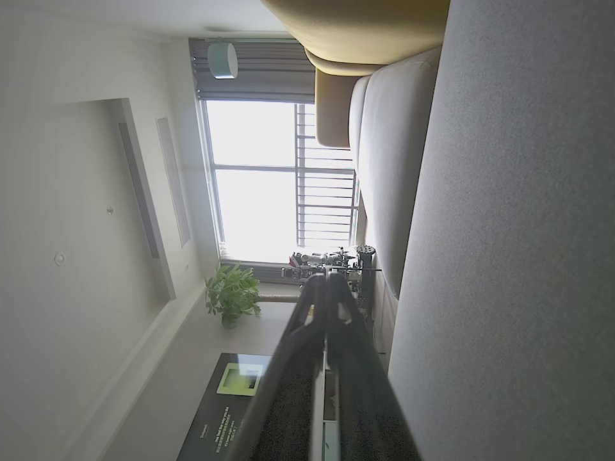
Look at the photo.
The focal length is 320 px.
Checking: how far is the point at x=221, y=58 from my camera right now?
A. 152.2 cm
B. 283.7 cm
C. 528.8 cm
B.
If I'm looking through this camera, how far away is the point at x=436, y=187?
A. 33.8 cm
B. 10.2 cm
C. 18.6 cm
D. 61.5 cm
A.
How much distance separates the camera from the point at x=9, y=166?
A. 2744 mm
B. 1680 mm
B.
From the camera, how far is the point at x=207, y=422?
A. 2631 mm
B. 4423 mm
A.
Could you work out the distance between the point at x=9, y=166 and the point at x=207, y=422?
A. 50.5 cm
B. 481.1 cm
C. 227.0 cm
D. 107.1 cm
C.
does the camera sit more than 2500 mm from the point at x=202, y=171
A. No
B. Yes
B.
